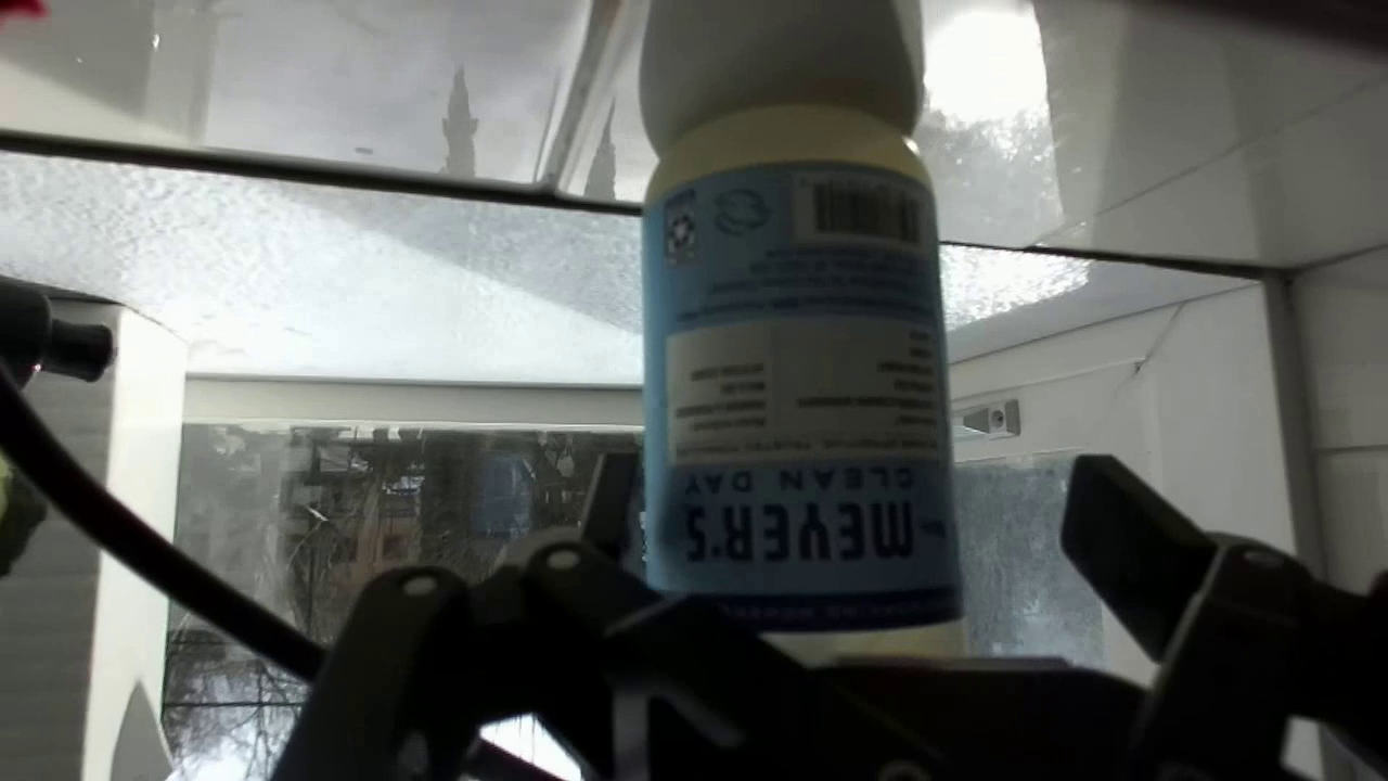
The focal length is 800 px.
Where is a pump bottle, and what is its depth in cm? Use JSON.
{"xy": [796, 325], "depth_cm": 14.4}
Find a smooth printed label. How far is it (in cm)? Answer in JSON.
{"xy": [796, 434], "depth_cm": 14.0}
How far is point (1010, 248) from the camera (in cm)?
25.1
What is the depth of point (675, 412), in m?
0.153
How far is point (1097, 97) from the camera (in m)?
0.162
